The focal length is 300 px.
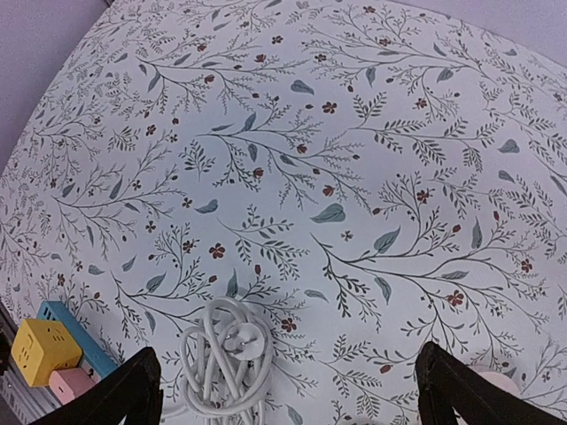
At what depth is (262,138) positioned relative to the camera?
1.093 feet

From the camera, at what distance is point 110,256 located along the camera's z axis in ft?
1.091

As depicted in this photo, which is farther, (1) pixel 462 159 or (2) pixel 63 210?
(2) pixel 63 210

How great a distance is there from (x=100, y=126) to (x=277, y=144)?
295mm

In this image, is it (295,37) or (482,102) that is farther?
(295,37)

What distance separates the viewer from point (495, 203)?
10.39 inches

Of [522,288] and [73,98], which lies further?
[73,98]

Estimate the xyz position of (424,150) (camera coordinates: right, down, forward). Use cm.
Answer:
(14.8, -6.4, 29.4)

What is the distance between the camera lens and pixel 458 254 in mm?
260

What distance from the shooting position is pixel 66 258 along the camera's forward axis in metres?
0.347

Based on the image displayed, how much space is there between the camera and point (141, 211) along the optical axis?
340mm

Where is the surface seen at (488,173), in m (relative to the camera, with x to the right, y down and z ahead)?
(0.219, -0.041, 0.273)

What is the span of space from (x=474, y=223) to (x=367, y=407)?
20.9 centimetres

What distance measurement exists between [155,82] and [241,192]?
0.240m

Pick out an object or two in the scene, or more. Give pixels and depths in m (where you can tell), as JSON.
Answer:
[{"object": "pink round socket", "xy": [502, 383]}, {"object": "blue power strip", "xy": [83, 340], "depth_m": 0.290}, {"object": "white cable coil", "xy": [221, 363]}]

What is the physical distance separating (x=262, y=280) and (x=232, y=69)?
10.82 inches

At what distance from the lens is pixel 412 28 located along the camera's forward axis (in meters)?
0.341

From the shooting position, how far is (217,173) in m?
0.332
